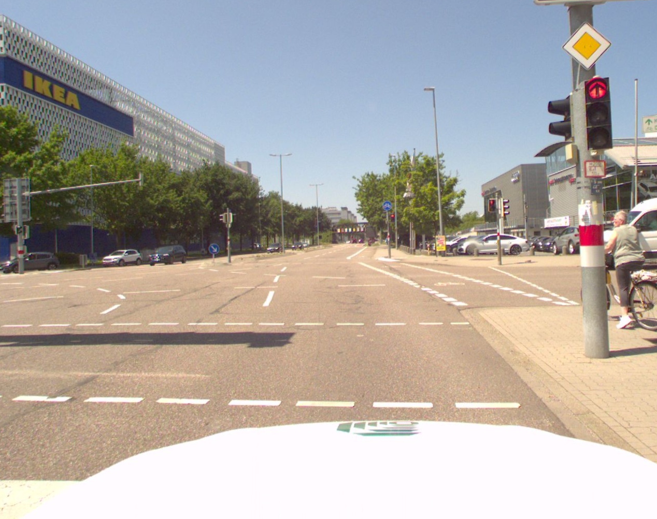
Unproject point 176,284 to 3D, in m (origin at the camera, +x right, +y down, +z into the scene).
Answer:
(-5.05, 0.80, 17.74)

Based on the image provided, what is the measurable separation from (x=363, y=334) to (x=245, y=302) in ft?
15.8

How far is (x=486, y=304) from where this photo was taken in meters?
10.1

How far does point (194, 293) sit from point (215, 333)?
6.39 meters

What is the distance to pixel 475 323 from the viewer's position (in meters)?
8.19

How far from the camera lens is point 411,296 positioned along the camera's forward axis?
12.0 m

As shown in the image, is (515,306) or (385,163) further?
(385,163)

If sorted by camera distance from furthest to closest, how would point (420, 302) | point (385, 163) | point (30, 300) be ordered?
point (385, 163) → point (30, 300) → point (420, 302)

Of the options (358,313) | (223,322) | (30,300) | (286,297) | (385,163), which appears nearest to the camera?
(223,322)

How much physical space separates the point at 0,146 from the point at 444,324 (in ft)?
171

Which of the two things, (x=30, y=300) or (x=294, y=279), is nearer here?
(x=30, y=300)

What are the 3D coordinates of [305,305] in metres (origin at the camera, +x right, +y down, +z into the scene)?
(-0.43, 0.95, 10.86)

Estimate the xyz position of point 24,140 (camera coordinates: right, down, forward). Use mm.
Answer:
(-28107, -11062, 49086)

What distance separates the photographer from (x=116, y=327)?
29.3 feet

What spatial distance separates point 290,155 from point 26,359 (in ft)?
152

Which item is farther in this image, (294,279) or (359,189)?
(359,189)

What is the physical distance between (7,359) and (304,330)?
3895 mm

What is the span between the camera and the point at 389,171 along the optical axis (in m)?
65.9

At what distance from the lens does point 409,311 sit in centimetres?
969

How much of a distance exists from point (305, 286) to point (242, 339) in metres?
7.40

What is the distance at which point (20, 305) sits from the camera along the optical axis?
13091 millimetres

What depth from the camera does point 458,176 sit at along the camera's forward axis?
32.2 meters

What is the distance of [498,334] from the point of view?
7.29m
